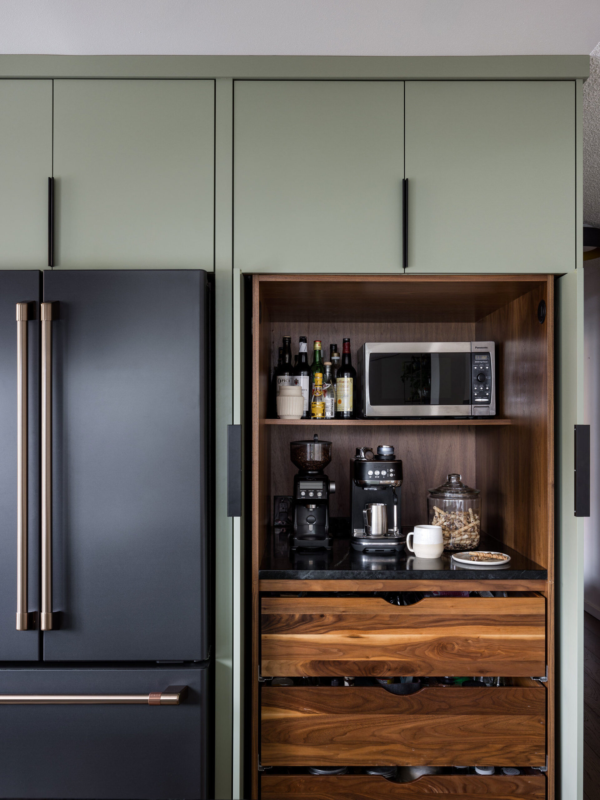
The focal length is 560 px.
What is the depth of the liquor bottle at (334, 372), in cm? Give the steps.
Endpoints: (333, 343), (336, 412)
True span ≈ 27.2 cm
Span in the image = √((336 - 333)² + (412 - 343)²) = 69 px
Distance from the camera = focal length · true span / span in the image = 560 · 27.2 / 69 = 220.8 cm
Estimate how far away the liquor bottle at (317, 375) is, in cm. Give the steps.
Endpoints: (317, 340), (317, 418)
True span ≈ 29.1 cm
Span in the image = 418 - 340 = 78 px
Distance from the camera = focal length · true span / span in the image = 560 · 29.1 / 78 = 208.9 cm
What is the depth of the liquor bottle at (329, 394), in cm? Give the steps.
Endpoints: (326, 361), (331, 418)
True span ≈ 21.8 cm
Span in the image = √((331 - 326)² + (418 - 361)²) = 57 px
Distance from the camera = focal length · true span / span in the image = 560 · 21.8 / 57 = 214.2 cm
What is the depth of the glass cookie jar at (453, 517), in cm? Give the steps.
Endpoints: (453, 473), (453, 550)
True span ≈ 28.1 cm
Span in the image = 550 - 473 = 77 px
Distance from the camera = focal length · true span / span in the image = 560 · 28.1 / 77 = 204.4 cm
